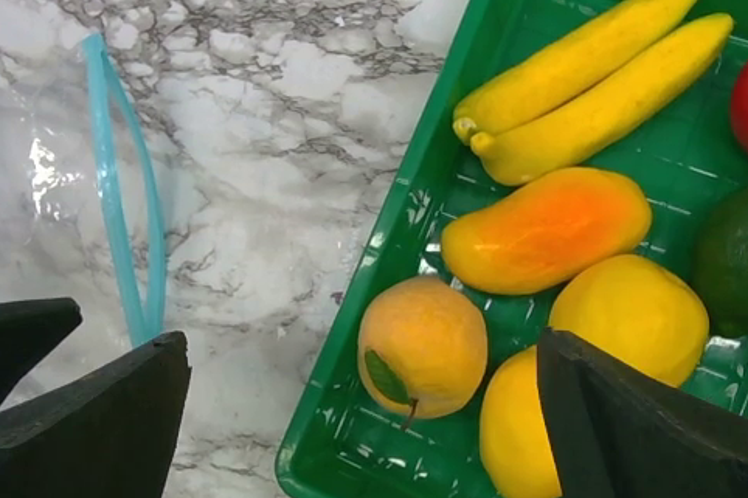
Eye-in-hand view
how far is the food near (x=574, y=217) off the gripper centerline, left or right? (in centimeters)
10.8 centimeters to the right, roughly.

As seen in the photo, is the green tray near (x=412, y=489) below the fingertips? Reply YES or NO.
YES.

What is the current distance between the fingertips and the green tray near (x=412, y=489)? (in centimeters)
About 26.2 centimeters.

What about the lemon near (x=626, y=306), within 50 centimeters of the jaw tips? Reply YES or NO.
YES

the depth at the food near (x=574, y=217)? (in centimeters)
33.0 centimeters, roughly.

